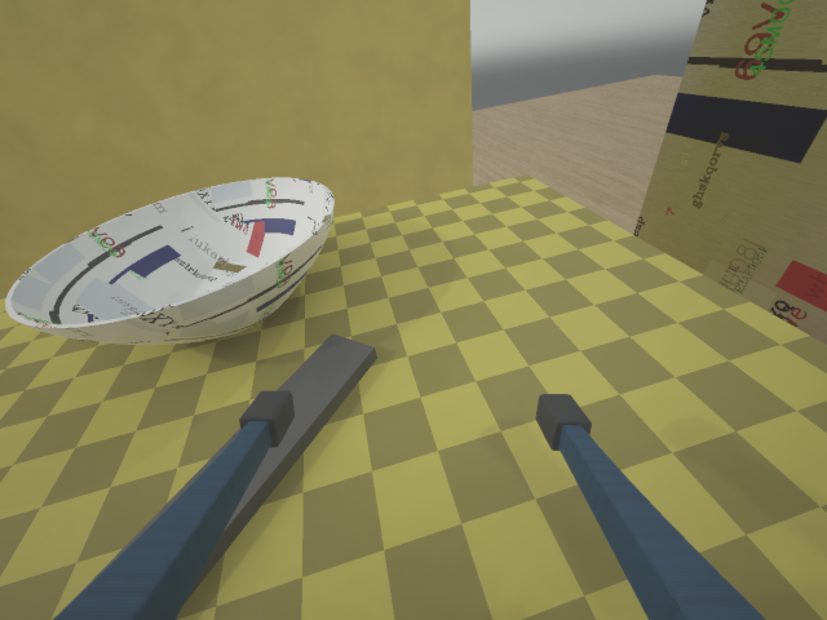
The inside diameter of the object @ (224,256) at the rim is 7.9 inches.
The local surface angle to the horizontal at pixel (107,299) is 46°.
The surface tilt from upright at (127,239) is 33°.
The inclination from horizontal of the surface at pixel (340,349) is 0°.
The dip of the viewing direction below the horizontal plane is 39°.
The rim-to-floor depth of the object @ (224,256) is 2.2 inches.
